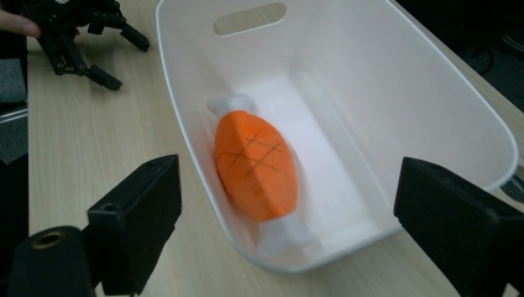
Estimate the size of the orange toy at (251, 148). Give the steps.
True size ≈ 12.2 cm
Edges: (241, 110), (269, 219)
Size in the image = √((269 − 241)² + (219 − 110)²) = 113 px
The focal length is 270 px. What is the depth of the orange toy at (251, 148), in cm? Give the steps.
Distance = focal length × true size / size in the image = 270 × 12.2 / 113 = 29.2 cm
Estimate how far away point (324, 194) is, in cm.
29.8
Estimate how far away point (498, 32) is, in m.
1.364
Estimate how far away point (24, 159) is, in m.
0.421
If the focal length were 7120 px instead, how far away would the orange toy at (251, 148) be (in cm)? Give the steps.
Distance = focal length × true size / size in the image = 7120 × 12.2 / 113 = 768.7 cm
